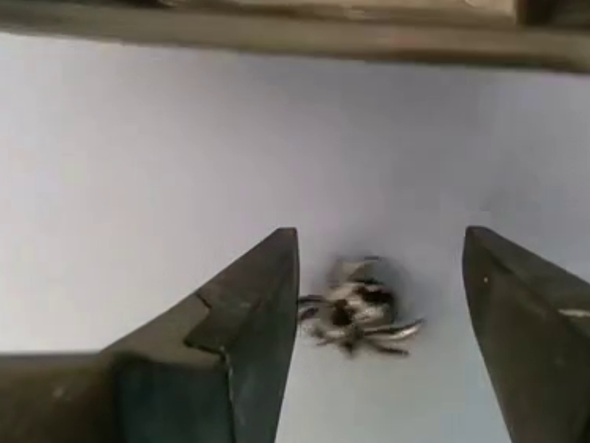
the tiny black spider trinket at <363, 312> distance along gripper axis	0.3in
